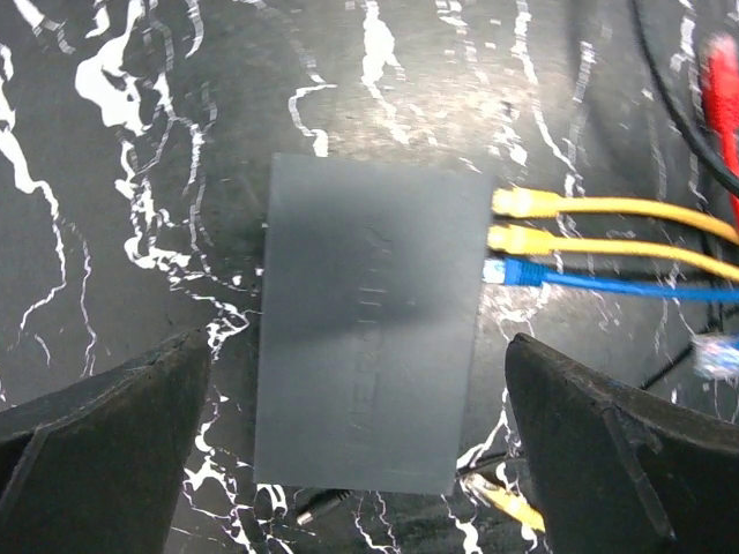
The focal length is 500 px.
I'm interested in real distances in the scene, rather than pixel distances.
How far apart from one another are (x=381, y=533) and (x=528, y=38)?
269mm

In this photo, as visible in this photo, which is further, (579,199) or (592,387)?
(579,199)

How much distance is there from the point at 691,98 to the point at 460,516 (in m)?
0.25

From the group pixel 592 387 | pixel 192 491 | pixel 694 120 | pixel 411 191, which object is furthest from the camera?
pixel 192 491

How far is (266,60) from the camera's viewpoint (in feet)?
0.76

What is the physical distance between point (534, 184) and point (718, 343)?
0.406 ft

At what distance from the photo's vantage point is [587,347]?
265mm

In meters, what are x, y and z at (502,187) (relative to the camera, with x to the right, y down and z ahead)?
(0.065, -0.044, 0.247)

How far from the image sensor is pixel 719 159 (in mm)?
243

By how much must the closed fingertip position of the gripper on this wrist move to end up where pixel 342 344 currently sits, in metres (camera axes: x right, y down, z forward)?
(-0.008, 0.012, 0.081)

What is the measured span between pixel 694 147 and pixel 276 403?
238mm

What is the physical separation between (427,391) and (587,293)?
9.9 cm

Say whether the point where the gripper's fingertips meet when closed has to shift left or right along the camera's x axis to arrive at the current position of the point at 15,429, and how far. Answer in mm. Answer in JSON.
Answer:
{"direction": "left", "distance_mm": 50}

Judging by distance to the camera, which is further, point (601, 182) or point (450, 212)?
point (601, 182)

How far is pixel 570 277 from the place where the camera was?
0.24m

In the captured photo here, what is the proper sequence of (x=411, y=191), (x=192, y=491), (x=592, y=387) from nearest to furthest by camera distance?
(x=592, y=387)
(x=411, y=191)
(x=192, y=491)

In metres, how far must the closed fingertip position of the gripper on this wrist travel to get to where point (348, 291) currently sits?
0.08

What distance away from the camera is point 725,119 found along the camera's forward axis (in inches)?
9.26

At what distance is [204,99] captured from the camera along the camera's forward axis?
23.2cm

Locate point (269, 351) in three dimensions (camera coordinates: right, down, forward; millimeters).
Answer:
(-46, 34, 229)

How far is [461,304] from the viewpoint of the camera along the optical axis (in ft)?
0.76

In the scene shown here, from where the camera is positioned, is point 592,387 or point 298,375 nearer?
point 592,387

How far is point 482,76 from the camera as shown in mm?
237

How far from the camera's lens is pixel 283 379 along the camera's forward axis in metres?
0.23

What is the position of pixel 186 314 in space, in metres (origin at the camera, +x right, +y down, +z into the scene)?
(-0.092, 0.019, 0.249)

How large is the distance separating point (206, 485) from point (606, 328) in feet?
0.75

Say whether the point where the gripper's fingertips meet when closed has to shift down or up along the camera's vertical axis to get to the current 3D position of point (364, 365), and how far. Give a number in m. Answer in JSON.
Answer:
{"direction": "down", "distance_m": 0.022}
